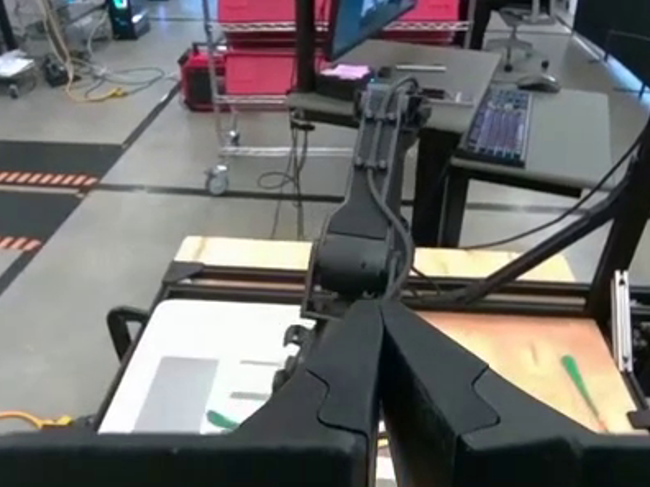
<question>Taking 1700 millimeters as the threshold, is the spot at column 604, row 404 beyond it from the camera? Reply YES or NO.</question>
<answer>NO.</answer>
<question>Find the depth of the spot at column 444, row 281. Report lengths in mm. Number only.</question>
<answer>936</answer>
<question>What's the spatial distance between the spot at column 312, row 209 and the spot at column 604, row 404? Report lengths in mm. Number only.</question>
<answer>2056</answer>
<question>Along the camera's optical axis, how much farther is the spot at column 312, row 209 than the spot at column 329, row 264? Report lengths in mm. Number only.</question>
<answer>2251</answer>
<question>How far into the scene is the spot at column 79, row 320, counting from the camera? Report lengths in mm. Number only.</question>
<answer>2063</answer>
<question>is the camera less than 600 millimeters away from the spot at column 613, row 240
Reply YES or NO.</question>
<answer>NO.</answer>
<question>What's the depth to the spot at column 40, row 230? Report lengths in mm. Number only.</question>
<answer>2539</answer>
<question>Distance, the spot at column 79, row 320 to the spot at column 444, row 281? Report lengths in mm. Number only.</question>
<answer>1628</answer>
